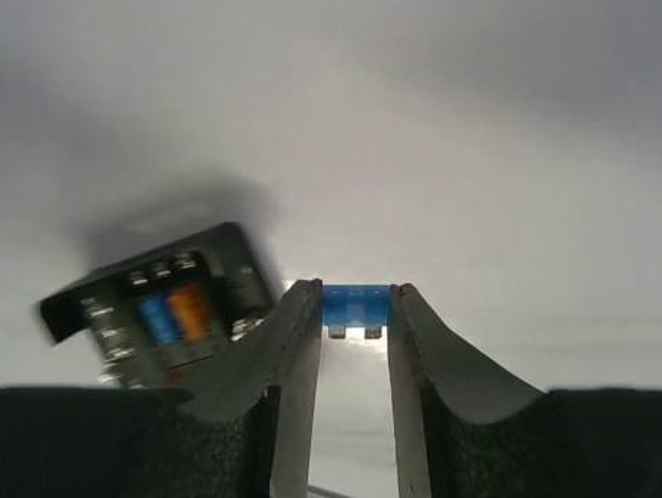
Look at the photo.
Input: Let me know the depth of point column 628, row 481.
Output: ~3.0 cm.
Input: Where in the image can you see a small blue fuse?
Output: column 358, row 303
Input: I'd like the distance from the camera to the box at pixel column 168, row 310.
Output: ~22.6 cm.
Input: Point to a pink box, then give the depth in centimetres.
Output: Not visible.
